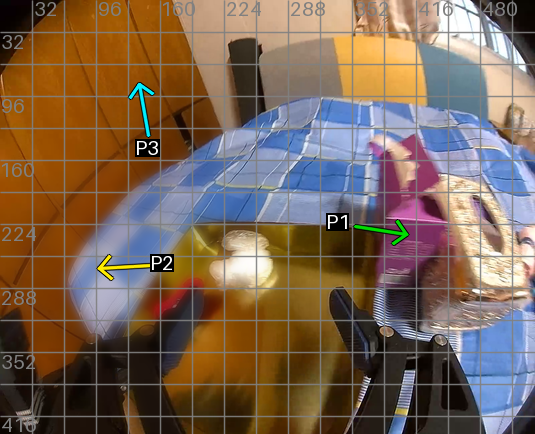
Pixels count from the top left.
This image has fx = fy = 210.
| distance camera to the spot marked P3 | 678 mm |
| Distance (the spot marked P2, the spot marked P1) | 632 mm |
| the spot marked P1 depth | 147 mm |
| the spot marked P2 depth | 414 mm |
